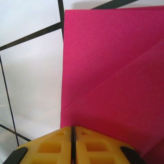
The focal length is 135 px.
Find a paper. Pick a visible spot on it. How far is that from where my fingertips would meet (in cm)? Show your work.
Where the fingertips would meet: pixel (74, 133), depth ≈ 9.3 cm
Paper: pixel (122, 68), depth ≈ 6.0 cm
Ahead = object depth − fingertip depth = 6.0 − 9.3 = -3.3 cm
Right of the fingertips ≈ 2.1 cm
Down from the fingertips ≈ -4.1 cm
Straight-line distance = √(ahead² + right² + down²) = √((-3.3)² + 2.1² + (-4.1)²) = 5.7 cm
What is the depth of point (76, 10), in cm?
6.9
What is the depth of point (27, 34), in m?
0.107
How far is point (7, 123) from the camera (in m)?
0.176
